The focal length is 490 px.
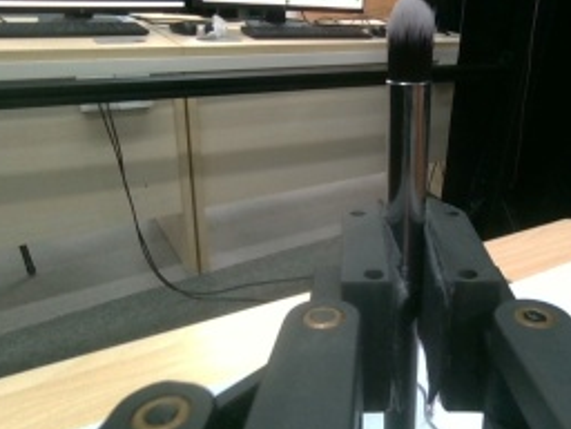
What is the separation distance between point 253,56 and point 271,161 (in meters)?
0.353

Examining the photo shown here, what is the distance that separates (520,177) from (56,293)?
1.507m

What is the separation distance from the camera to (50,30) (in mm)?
1336

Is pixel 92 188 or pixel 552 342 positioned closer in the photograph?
pixel 552 342

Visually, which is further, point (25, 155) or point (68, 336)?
point (68, 336)

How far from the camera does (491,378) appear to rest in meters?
0.070

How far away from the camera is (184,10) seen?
1.561m

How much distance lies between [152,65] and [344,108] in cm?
65.1

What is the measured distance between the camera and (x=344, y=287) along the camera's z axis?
0.252ft

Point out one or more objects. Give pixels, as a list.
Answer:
- makeup brush [407, 144]

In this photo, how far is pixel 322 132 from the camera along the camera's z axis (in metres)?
1.648

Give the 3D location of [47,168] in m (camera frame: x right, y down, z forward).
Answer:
(-0.585, -0.115, 1.302)

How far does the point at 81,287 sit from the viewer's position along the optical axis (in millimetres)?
1611

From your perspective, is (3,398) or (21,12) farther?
(21,12)

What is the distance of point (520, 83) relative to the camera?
4.445 ft

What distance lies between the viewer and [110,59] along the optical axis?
1202mm

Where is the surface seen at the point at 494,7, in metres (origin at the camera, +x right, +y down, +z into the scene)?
(0.578, -0.575, 1.267)

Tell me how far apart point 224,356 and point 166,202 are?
1100 millimetres
